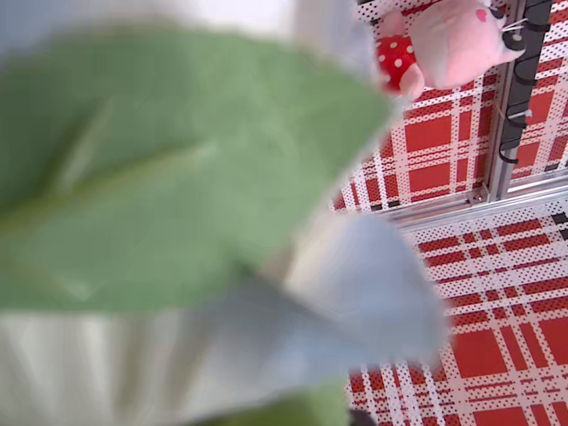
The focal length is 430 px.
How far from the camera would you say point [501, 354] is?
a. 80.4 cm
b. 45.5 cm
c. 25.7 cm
a. 80.4 cm
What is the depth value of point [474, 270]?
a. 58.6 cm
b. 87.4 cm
b. 87.4 cm
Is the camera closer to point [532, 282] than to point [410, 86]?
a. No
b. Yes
a. No
